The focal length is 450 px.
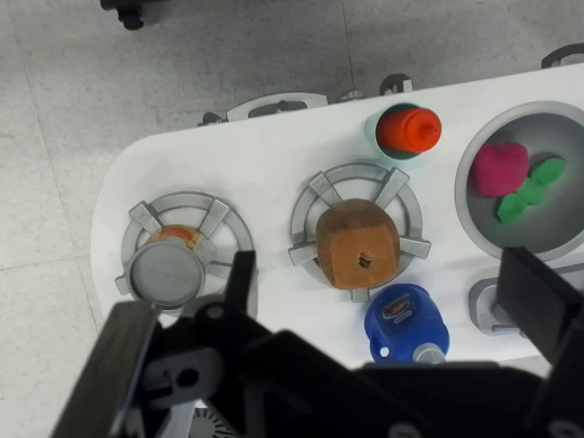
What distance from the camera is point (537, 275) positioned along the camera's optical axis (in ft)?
0.451

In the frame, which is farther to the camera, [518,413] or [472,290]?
[472,290]

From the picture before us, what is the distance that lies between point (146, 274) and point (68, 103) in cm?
63.8

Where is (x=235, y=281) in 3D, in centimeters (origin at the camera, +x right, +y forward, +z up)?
(-1.7, 13.3, -1.9)

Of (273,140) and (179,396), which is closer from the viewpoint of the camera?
(179,396)

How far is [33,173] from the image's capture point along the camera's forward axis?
901 mm

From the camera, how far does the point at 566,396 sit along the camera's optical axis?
0.249ft

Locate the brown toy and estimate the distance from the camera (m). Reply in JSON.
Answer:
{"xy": [353, 241], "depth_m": 0.390}

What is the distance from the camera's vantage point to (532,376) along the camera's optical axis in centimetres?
9.4

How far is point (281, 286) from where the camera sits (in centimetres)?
47.6

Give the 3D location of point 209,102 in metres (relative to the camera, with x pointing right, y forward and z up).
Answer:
(-0.161, 0.877, 0.228)

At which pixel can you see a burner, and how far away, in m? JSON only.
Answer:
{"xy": [393, 187], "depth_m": 0.426}

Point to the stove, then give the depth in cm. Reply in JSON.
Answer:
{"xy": [252, 165], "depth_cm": 44.6}

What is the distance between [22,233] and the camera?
3.040 ft

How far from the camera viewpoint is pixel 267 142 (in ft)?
1.445

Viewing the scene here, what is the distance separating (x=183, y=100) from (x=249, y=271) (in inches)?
31.59

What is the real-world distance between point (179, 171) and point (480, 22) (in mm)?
705

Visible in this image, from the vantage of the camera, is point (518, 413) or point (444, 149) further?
point (444, 149)

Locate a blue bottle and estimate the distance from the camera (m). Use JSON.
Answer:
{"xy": [406, 323], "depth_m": 0.397}

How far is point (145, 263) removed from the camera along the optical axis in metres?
0.382

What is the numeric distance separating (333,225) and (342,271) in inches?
1.62

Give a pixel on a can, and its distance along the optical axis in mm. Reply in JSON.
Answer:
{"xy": [166, 275], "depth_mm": 383}
